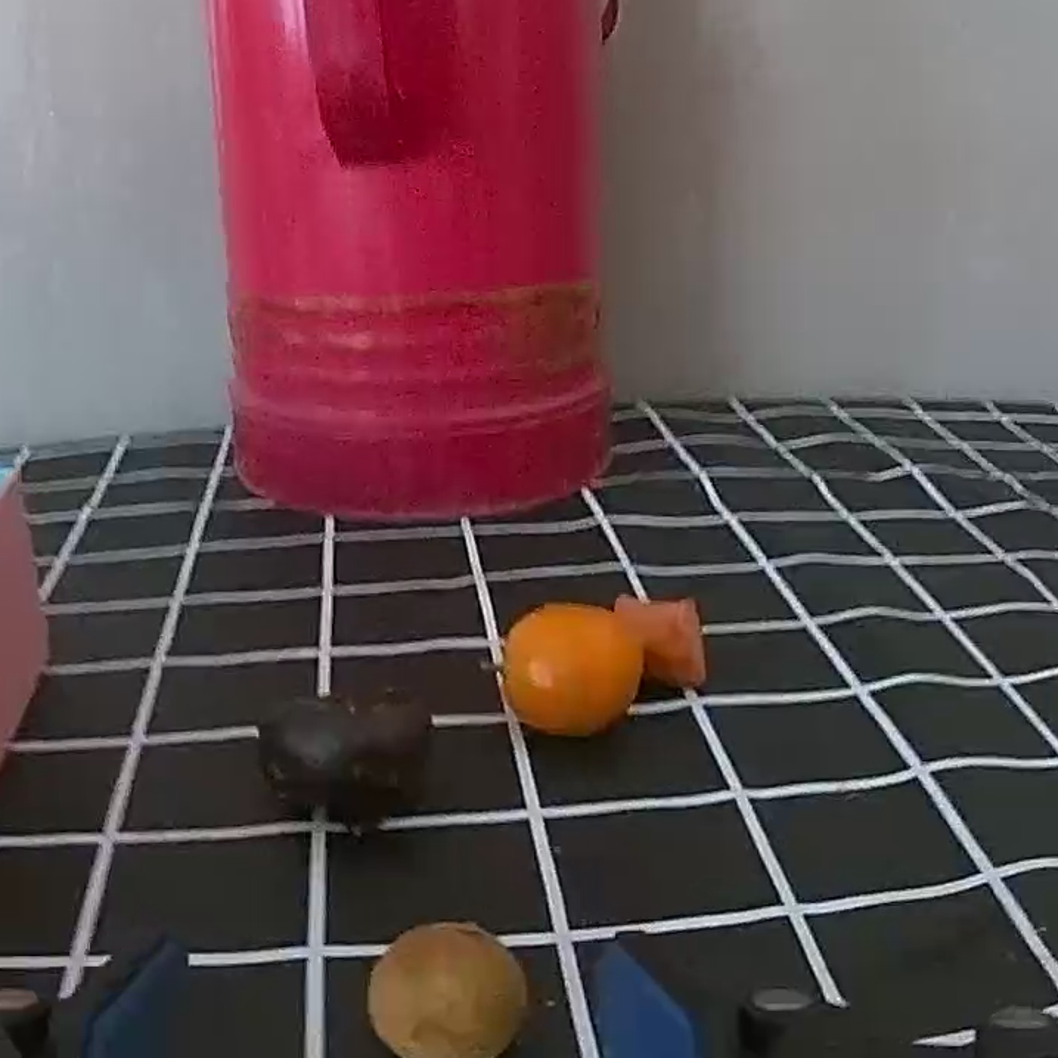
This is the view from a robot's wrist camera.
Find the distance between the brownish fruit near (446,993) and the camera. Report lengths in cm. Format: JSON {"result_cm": 16.3}
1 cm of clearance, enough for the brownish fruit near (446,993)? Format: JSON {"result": false}
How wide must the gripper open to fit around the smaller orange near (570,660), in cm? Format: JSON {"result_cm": 3.1}
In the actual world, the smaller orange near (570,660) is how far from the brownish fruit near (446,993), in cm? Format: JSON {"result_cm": 10.1}
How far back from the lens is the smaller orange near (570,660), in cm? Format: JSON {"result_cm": 24.4}
